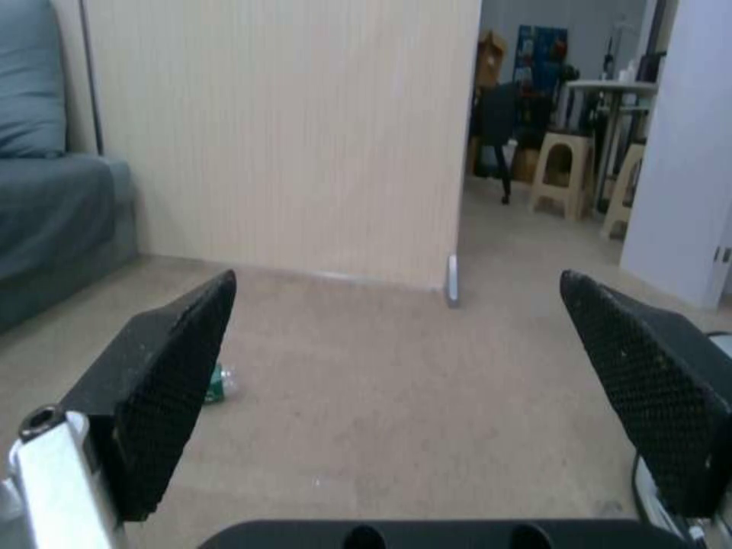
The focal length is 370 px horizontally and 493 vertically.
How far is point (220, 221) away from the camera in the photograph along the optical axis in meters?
1.498

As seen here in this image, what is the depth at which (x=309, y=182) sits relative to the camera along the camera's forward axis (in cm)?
141.5

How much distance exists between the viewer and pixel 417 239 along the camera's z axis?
56.86 inches

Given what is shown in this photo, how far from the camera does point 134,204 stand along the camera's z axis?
4.951ft

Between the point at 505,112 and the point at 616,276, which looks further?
the point at 505,112

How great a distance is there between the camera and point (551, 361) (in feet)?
3.700

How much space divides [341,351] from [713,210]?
155.6cm

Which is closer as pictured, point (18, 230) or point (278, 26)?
point (18, 230)

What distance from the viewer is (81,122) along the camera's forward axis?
141.3 cm

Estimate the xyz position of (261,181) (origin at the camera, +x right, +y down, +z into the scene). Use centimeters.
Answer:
(-41.3, -27.1, 143.2)

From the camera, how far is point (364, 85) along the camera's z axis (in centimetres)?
129.3

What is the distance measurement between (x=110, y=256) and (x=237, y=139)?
23.12 inches

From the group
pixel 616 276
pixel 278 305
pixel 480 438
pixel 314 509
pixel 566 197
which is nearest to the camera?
pixel 314 509

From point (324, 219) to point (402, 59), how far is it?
0.523 m

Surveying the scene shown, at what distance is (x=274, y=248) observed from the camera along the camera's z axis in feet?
4.963

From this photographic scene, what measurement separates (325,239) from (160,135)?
2.310 feet

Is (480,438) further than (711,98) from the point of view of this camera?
No

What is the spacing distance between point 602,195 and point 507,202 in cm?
80.5

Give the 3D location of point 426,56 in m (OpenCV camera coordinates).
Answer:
(0.199, -0.556, 1.243)

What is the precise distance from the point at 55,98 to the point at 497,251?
2014 millimetres

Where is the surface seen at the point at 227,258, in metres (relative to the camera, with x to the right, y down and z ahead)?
(-0.586, -0.051, 1.542)

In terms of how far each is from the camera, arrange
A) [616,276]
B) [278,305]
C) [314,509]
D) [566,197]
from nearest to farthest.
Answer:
[314,509]
[278,305]
[616,276]
[566,197]

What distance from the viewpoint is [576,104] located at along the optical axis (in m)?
5.296
